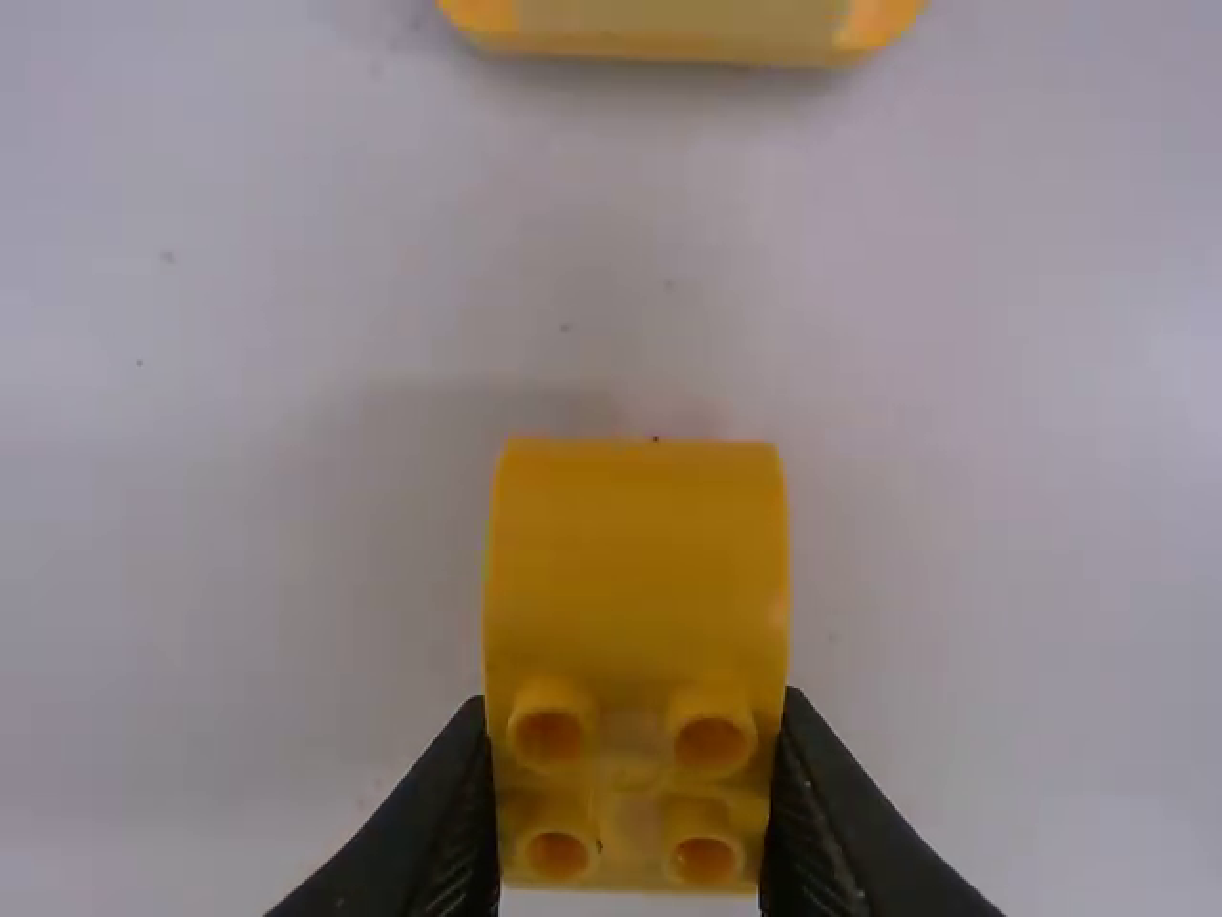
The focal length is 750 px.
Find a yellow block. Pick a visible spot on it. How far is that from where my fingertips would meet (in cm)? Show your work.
Where the fingertips would meet: pixel (631, 736), depth: about 9.5 cm
Yellow block: pixel (636, 554), depth: about 7.8 cm
Ahead = object depth - fingertip depth = 7.8 - 9.5 = -1.7 cm
Right of the fingertips: about 0.0 cm
Down from the fingertips: about -2.5 cm
Straight-line distance = sqrt(ahead^2 + right^2 + down^2) = sqrt((-1.7)^2 + 0.0^2 + (-2.5)^2) = 3.0 cm
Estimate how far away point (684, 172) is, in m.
0.10
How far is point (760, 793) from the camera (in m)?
0.08
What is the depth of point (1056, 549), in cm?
11.4
